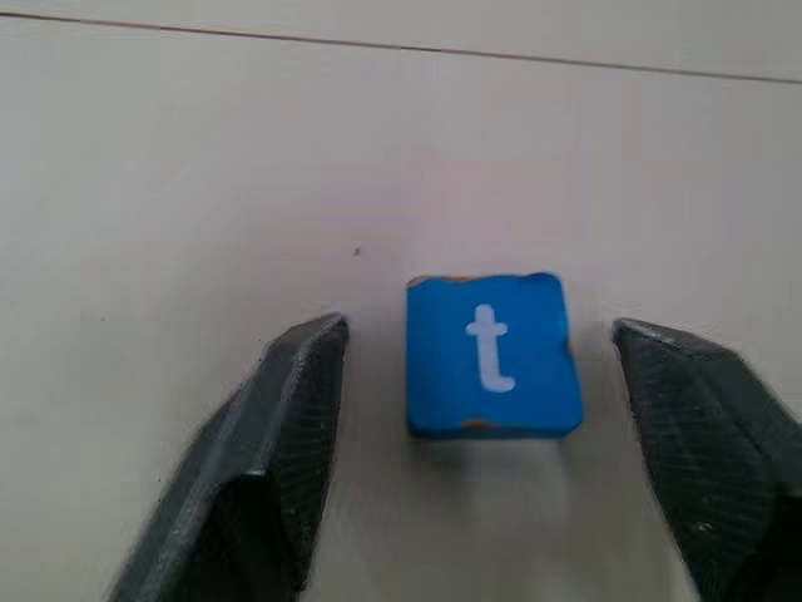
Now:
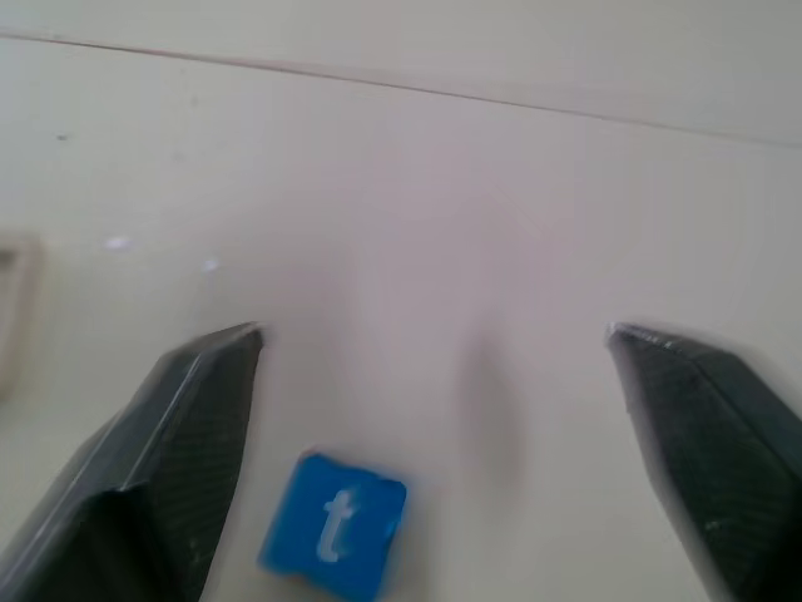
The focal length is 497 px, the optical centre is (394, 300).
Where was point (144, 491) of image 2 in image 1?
on the gripper
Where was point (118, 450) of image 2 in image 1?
on the gripper
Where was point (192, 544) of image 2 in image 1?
on the gripper
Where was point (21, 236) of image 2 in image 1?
out of view
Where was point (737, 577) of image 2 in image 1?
on the gripper
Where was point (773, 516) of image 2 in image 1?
on the gripper
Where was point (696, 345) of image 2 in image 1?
on the gripper
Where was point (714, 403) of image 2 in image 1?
on the gripper
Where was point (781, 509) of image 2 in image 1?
on the gripper
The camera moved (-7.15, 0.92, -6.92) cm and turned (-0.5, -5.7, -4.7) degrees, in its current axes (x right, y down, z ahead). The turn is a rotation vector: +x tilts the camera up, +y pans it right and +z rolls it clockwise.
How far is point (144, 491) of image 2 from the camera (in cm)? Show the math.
Same point in image 1: it moves with the camera, so can't triangulate
Depth by eye ≈ 5.7 cm
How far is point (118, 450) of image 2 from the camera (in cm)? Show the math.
Same point in image 1: it moves with the camera, so can't triangulate
Depth by eye ≈ 5.9 cm
